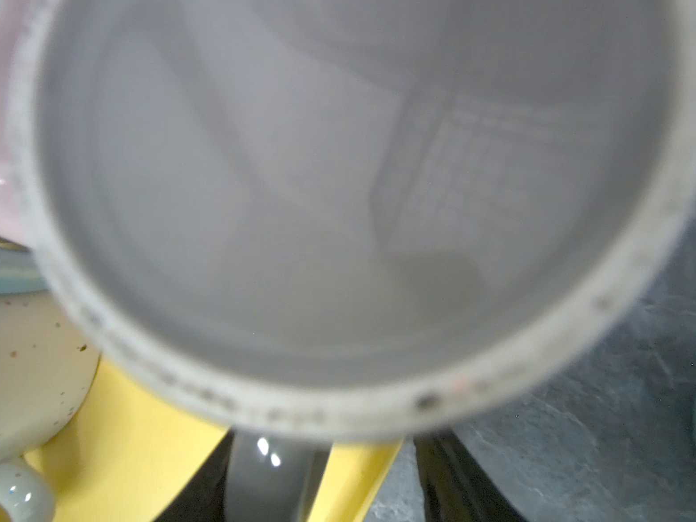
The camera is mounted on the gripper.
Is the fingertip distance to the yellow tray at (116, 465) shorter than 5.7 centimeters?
Nope.
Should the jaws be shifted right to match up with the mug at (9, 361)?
Nope.
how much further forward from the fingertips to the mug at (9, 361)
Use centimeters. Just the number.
2.3
